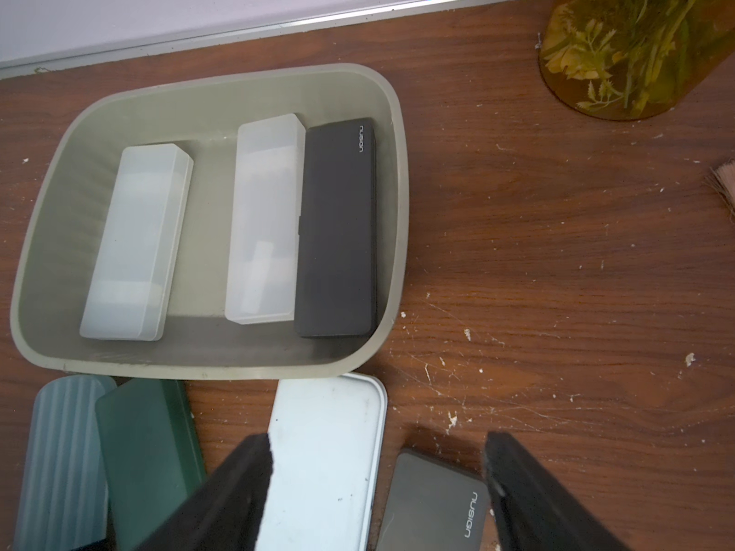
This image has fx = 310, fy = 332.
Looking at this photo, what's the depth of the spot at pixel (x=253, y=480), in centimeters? ~7.8 centimeters
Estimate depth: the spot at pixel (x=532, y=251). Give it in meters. ~0.286 meters
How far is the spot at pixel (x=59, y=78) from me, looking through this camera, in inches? ~17.8 inches
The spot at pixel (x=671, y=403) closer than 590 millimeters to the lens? yes
